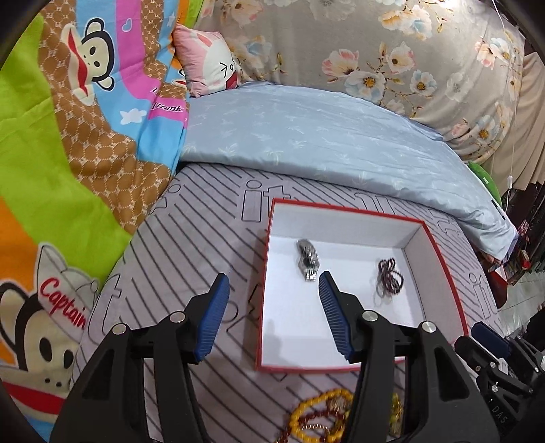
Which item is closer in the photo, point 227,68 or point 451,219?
point 451,219

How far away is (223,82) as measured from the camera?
750 mm

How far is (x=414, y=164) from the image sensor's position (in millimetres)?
498

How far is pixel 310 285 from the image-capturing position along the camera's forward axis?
0.24 m

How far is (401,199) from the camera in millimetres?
397

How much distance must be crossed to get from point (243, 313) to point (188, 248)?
0.365 ft

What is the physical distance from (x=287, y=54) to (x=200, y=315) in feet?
3.69

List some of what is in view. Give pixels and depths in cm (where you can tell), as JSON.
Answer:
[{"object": "silver watch", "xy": [308, 260], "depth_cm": 24.9}, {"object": "pink pillow", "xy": [207, 64], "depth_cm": 63.4}, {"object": "red-rimmed box", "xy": [439, 259], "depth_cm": 20.9}, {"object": "dark beaded bracelet", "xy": [388, 277]}, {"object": "pale blue quilt", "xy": [323, 136], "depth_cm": 49.8}, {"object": "striped bedsheet", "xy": [190, 252], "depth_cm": 25.0}]

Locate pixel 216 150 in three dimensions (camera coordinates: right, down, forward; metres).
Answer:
(-0.106, -0.135, 0.376)

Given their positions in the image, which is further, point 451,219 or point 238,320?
point 451,219

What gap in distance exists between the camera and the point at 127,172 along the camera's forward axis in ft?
1.01

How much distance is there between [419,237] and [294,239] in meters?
0.19

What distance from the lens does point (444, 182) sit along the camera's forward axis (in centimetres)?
46.6

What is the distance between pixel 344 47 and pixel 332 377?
3.848 feet

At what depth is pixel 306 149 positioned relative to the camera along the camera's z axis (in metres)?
0.42

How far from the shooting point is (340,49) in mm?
723

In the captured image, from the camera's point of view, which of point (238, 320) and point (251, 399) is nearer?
point (251, 399)

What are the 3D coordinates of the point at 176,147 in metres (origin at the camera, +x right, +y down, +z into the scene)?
(-0.189, -0.147, 0.367)
